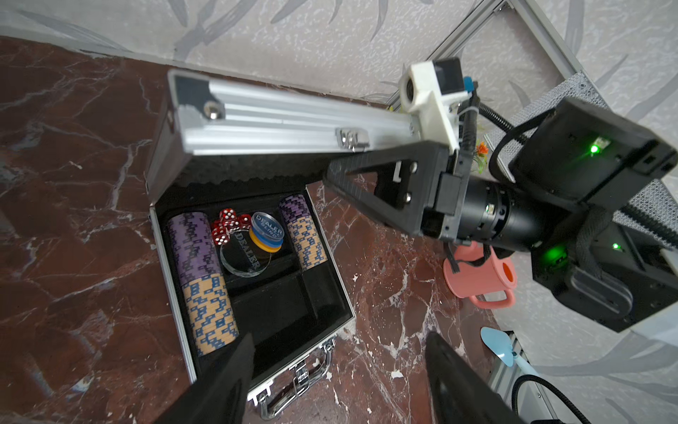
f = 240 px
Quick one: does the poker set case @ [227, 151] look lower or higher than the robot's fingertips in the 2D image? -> Higher.
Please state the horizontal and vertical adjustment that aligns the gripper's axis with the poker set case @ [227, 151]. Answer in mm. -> 53 millimeters left, 60 millimeters up.
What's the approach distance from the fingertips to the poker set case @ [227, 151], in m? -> 0.053 meters.
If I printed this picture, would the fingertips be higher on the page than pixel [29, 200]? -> No.
